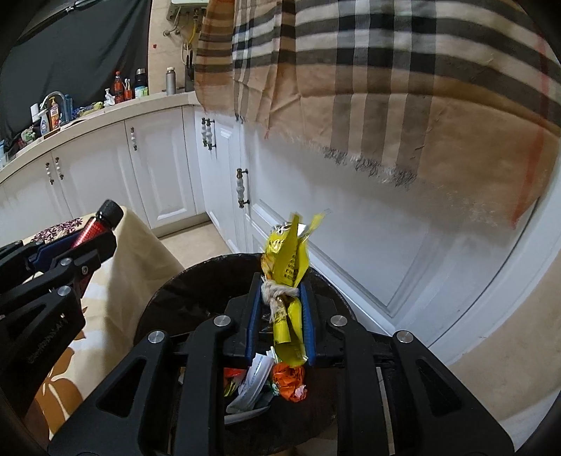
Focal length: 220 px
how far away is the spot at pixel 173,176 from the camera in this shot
1005 mm
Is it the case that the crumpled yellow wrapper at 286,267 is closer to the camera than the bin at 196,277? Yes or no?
Yes
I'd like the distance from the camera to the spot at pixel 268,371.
241 mm
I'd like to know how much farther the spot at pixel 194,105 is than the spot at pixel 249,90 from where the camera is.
542 mm
